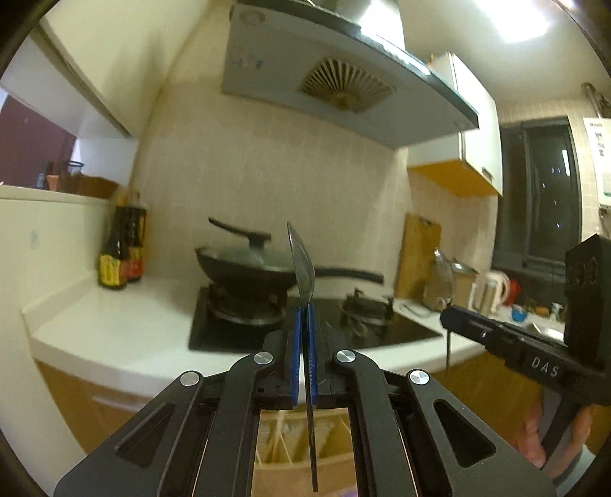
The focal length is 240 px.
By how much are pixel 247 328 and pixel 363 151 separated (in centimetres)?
91.8

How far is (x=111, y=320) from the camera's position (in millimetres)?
363

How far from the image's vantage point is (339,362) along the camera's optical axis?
0.236 ft

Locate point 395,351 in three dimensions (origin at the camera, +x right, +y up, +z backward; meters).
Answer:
(0.226, -0.244, -0.522)

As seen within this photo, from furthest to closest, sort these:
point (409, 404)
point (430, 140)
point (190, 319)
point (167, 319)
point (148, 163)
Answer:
point (430, 140)
point (148, 163)
point (190, 319)
point (167, 319)
point (409, 404)

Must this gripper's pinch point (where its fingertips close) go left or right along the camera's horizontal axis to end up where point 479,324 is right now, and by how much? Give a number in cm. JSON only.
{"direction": "right", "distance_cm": 12.2}

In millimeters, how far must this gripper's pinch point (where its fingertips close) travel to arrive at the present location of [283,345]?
47

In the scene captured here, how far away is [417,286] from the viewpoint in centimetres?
118.6

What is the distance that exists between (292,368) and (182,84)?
107.7 centimetres

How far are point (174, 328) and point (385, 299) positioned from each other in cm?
72.6

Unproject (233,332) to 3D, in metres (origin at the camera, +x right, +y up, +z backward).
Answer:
(-0.159, -0.173, -0.484)

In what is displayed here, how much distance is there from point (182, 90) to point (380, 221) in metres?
1.08

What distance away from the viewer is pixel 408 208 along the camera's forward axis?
1152mm

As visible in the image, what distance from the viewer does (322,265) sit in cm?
101.6

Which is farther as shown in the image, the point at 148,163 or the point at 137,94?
the point at 148,163

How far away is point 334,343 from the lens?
8.5 centimetres

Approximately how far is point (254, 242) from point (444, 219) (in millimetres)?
1222

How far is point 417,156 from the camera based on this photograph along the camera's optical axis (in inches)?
41.36

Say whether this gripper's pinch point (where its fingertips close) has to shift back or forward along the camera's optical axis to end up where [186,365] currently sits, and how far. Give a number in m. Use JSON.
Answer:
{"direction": "forward", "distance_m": 0.193}

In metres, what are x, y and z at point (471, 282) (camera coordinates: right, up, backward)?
(0.769, -0.135, -0.889)

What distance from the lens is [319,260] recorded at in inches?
39.67

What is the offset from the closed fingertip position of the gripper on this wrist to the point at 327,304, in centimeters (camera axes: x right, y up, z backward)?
(7.8, -15.0, -70.2)

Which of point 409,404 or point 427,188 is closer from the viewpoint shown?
point 409,404

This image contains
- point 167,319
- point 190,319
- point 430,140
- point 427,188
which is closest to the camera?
point 167,319

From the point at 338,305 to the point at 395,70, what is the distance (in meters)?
0.83

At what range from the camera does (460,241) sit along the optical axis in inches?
50.51

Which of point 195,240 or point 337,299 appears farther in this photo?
point 337,299
